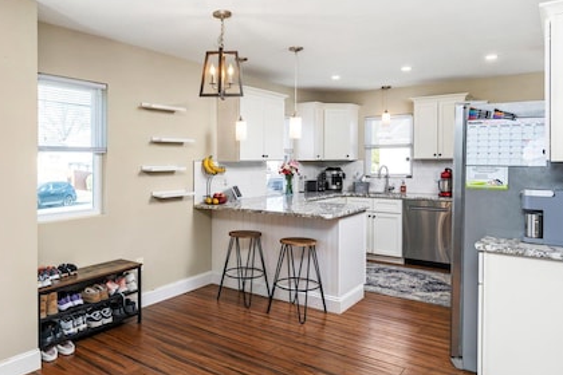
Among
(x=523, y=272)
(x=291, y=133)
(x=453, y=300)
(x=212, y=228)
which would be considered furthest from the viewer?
(x=212, y=228)

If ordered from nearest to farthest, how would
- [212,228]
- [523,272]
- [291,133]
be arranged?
[523,272], [291,133], [212,228]

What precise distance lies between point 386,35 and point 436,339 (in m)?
2.58

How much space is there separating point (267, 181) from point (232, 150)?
122 centimetres

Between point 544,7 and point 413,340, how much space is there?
2.51 metres

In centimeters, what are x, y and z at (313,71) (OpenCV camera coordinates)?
(38, -147, 537)

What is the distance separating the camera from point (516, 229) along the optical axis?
2.87 meters

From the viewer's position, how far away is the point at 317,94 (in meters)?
7.09

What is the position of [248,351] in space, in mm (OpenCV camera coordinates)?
(-257, 1214, 3255)

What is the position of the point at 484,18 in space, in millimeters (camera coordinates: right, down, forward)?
(1563, -1324, 3412)

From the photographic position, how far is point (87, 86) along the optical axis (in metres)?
3.54

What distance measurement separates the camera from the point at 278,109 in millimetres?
5463

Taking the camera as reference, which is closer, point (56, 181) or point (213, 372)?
point (213, 372)

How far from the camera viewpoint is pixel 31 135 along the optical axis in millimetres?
2743

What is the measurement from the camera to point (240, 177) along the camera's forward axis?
17.8ft

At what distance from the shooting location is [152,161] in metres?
4.18

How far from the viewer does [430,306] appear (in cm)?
448

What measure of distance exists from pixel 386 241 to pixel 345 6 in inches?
158

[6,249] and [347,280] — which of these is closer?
[6,249]

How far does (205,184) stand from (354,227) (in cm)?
172

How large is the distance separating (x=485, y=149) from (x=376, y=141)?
4.13 metres

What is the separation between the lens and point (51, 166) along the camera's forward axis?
134 inches

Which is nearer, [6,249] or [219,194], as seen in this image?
[6,249]
